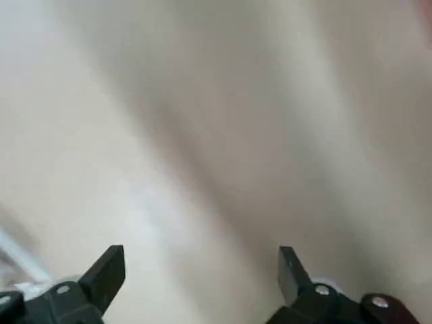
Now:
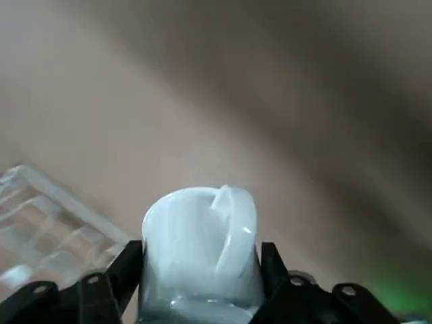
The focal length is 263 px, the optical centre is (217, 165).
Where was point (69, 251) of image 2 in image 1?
out of view
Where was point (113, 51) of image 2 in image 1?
[89, 81]
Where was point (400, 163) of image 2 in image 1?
[320, 260]
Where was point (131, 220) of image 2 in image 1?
[43, 252]
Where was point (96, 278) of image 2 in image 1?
on the gripper
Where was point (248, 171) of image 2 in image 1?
[184, 232]
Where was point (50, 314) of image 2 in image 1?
on the gripper
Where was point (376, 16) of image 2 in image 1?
[326, 133]
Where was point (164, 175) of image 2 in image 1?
[97, 214]
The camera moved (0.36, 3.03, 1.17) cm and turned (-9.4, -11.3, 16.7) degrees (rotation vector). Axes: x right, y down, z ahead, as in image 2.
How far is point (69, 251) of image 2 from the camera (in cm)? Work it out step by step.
Match in image 1: out of view, so can't triangulate
Estimated depth ≈ 49.0 cm
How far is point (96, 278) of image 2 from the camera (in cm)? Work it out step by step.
Match in image 1: it moves with the camera, so can't triangulate
Estimated depth ≈ 10.4 cm
